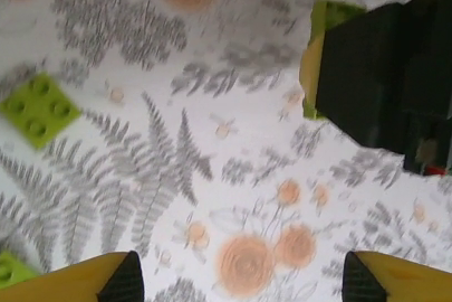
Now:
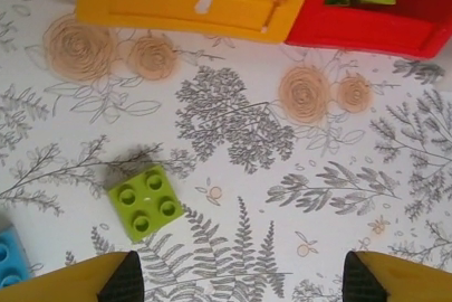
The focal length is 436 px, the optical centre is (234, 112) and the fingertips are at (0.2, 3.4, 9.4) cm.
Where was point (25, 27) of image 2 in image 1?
out of view
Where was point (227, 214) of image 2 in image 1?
[134, 112]
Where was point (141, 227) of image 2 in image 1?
[39, 133]
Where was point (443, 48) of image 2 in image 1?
out of view
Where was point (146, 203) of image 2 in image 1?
[37, 109]
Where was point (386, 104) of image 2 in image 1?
out of view
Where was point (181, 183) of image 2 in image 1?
[78, 92]
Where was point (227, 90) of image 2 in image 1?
out of view
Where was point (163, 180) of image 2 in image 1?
[49, 84]
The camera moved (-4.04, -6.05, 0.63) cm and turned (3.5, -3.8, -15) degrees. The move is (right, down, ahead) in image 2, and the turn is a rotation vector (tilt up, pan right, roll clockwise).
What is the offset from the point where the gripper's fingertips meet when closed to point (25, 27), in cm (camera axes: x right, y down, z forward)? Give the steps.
Same point in image 1: out of view, so can't triangulate
Estimated depth ≈ 23.6 cm
Right of the camera ≈ -11.5 cm
Down from the camera ≈ -4.6 cm
From the fingertips = (right, down, depth) - fingertips = (-11.5, -4.6, 23.6) - (0.2, 3.4, 9.4) = (-11.7, -8.0, 14.2) cm
Would closing now pinch that exact spot? no
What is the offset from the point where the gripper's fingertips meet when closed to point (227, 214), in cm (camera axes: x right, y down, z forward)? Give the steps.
Same point in image 1: (134, 112)
Lens distortion: small
With the camera's turn undone = (134, 112) rotated by (-3.5, 3.8, 15) degrees = (164, 116)
Shift in y = 116 - 214 = -98 px
Pixels from centre = 116 - 112 = 4 px
Depth = (focal length × move down - pixels from centre × move ahead) / shift = (436 × (-6.05) - 4 × 0.63) / (-98) = (-2637.8 - 2.52) / (-98) = -2640.32 / (-98) = 26.9 cm
Right of the camera = (x - centre x) × depth / focal length = (227 - 234) × 26.9 / 436 = -0.4 cm
Down from the camera = (y - centre y) × depth / focal length = (214 - 112) × 26.9 / 436 = 6.3 cm
From the fingertips = (right, down, depth) - fingertips = (-0.4, 6.3, 26.9) - (0.2, 3.4, 9.4) = (-0.6, 2.9, 17.5) cm
Would closing now pinch that exact spot? no
